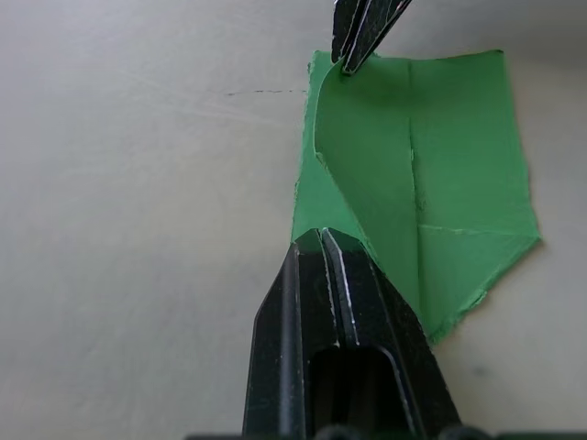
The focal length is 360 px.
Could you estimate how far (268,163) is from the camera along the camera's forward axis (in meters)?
0.123

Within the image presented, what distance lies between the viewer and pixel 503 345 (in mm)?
91

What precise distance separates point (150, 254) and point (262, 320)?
0.055 m

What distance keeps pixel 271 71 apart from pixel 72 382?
12.3cm

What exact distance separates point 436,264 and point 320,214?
34 millimetres

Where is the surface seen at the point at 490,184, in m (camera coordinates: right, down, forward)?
(0.062, -0.011, 0.113)

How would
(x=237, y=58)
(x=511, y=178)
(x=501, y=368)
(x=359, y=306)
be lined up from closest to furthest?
(x=359, y=306) < (x=501, y=368) < (x=511, y=178) < (x=237, y=58)

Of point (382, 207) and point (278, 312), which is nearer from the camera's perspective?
point (278, 312)

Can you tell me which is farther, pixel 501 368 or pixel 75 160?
pixel 75 160

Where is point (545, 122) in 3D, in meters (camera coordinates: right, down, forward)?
(0.089, -0.034, 0.126)

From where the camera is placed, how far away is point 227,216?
0.113 meters

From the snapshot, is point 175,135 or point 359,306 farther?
point 175,135

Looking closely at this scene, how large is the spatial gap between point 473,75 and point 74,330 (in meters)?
0.158

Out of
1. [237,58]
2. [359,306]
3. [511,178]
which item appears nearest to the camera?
[359,306]

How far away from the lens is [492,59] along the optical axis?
0.141 m

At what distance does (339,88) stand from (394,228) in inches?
2.27

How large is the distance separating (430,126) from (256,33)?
86mm

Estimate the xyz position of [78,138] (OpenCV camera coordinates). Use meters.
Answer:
(-0.076, -0.028, 0.127)

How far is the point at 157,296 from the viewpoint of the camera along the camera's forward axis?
99 mm

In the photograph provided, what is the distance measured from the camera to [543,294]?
97 millimetres

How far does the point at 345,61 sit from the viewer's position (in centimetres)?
13.0

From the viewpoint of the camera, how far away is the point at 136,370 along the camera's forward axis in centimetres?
8.8

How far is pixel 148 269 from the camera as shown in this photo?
0.103m
